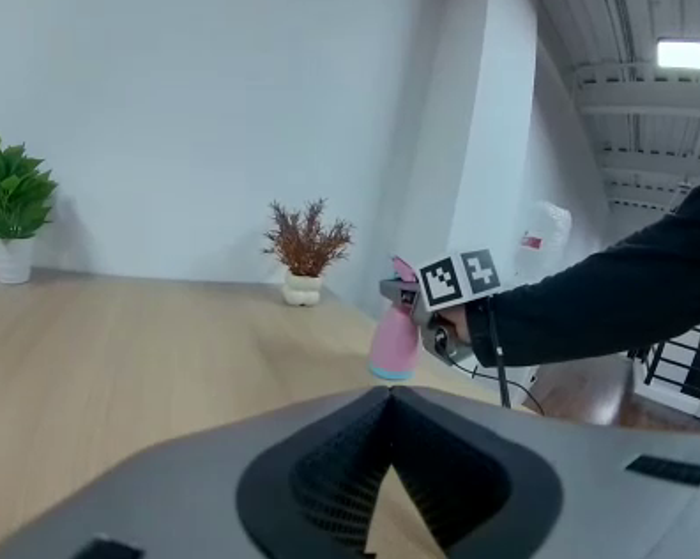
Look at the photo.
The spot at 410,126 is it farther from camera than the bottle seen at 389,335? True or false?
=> True
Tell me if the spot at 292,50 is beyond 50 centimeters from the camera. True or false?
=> True
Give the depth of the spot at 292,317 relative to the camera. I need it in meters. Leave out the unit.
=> 0.670
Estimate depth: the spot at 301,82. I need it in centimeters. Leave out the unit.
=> 73.5
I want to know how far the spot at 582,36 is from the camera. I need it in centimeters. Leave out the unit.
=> 187.9
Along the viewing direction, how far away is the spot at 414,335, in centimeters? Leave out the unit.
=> 43.7
